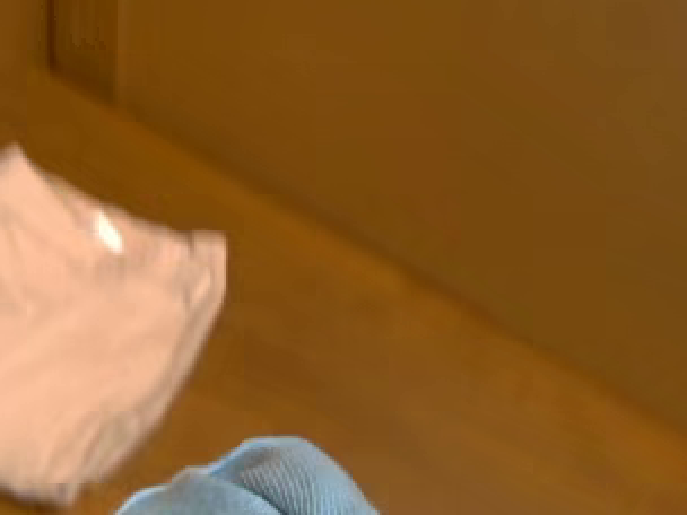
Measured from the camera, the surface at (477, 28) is 62.8 centimeters away.
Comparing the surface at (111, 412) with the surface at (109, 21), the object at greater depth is the surface at (109, 21).
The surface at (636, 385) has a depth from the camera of 78.1 centimeters.
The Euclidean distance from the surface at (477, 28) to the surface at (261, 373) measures 35.2 centimeters.
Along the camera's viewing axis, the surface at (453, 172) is 71.8 centimeters out.
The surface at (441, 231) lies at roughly 76.5 centimeters from the camera.
